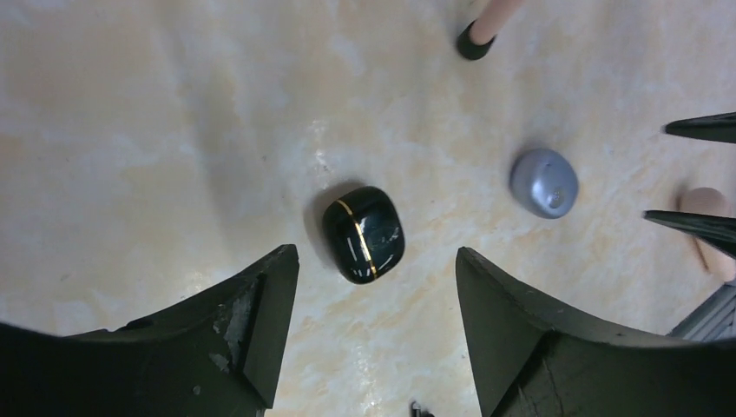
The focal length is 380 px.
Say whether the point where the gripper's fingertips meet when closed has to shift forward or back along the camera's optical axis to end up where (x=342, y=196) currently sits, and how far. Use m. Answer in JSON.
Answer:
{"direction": "forward", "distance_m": 0.059}

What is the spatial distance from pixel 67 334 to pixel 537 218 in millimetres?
321

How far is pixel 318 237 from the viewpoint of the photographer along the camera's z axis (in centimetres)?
21.6

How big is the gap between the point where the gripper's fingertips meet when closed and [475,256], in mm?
39

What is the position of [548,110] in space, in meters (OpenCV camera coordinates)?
(0.140, -0.078, 0.299)

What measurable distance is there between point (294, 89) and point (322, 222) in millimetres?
73

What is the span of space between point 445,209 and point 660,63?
0.303 m

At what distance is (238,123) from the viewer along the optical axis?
0.181m

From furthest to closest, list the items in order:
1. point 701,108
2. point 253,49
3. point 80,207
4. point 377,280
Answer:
point 701,108 > point 377,280 > point 253,49 > point 80,207

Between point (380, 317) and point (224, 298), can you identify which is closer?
point (224, 298)

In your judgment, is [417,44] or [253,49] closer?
[253,49]

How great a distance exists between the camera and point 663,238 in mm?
464

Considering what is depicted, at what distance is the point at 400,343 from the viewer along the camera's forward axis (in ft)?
0.874

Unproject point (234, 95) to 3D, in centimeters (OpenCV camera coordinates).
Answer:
(-6.6, -5.4, 17.7)

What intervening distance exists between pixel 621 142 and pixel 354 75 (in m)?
0.303

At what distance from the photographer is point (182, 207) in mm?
176

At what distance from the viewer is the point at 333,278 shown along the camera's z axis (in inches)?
8.93

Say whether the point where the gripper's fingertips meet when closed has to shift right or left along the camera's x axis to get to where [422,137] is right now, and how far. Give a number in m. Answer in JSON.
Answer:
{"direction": "right", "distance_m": 0.031}

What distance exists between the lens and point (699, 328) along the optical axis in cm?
60.5

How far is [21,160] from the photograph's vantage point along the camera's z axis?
143 millimetres

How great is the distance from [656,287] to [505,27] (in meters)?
0.426

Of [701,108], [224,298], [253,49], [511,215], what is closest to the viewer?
[224,298]

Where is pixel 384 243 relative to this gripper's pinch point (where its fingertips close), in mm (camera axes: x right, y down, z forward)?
(6, 0, 62)

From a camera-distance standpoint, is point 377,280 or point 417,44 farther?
point 377,280

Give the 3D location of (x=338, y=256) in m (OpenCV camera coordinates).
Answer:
(-0.020, 0.027, 0.208)

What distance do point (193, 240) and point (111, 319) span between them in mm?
49

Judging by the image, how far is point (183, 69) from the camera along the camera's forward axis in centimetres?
16.4
